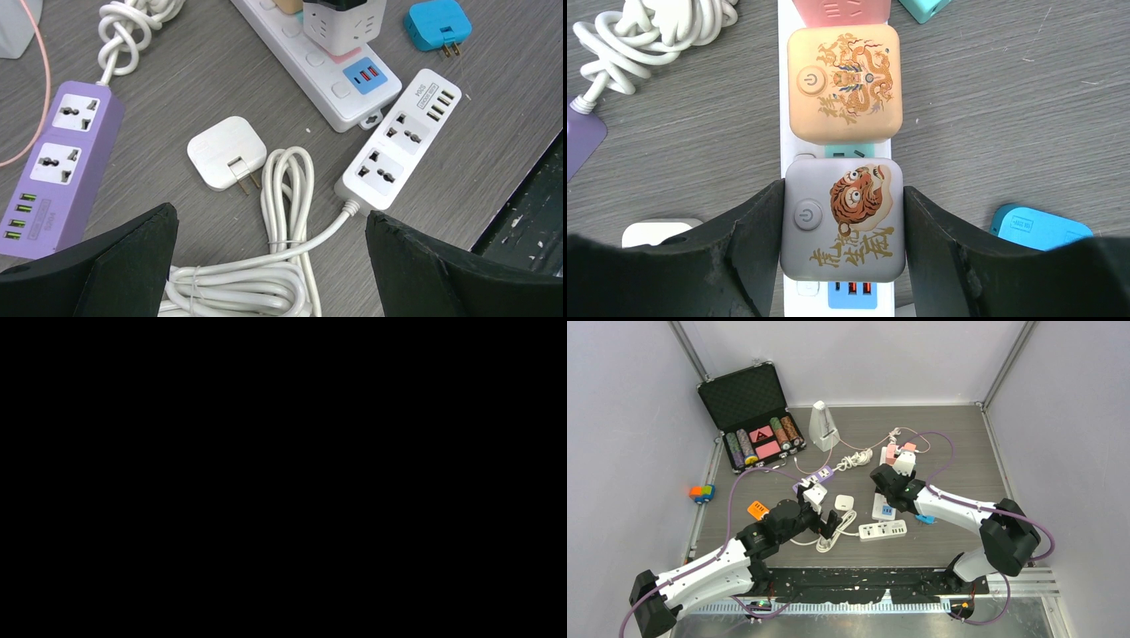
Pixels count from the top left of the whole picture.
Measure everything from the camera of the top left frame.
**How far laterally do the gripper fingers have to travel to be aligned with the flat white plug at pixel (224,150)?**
4.6 cm to the left

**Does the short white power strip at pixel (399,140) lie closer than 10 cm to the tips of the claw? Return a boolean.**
false

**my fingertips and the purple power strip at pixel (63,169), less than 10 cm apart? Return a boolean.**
false

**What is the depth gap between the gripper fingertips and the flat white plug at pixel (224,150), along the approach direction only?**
about 12.6 cm

